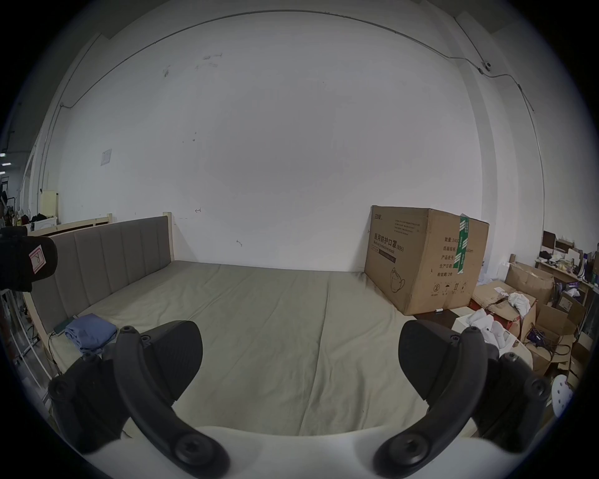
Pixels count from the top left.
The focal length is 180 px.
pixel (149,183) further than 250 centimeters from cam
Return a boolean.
false
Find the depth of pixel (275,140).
108.3 centimeters
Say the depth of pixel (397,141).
108.2 centimeters
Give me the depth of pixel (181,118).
99.9 centimeters
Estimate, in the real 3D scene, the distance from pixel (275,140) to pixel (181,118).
85.1 centimeters
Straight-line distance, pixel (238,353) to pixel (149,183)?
147.5 centimeters
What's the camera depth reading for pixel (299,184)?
114.7 centimeters
